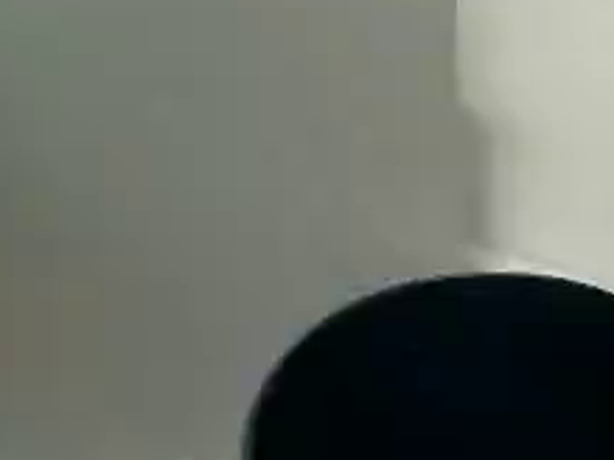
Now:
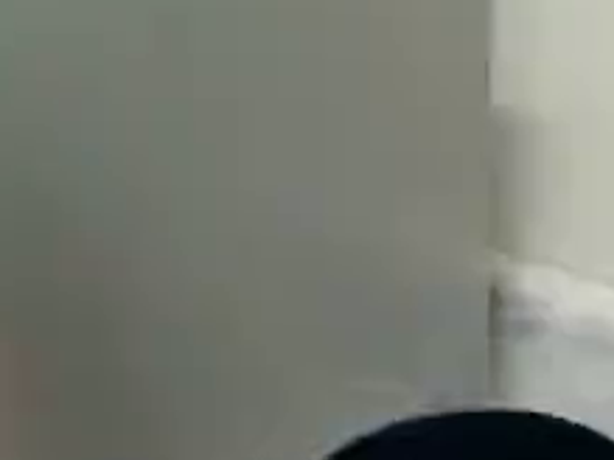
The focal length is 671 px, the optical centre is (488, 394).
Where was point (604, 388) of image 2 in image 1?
hidden
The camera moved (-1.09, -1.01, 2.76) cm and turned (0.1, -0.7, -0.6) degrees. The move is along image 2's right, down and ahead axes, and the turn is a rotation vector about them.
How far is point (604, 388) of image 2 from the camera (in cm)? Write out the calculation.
Match in image 1: hidden, so can't triangulate
Depth by eye ≈ 39.1 cm
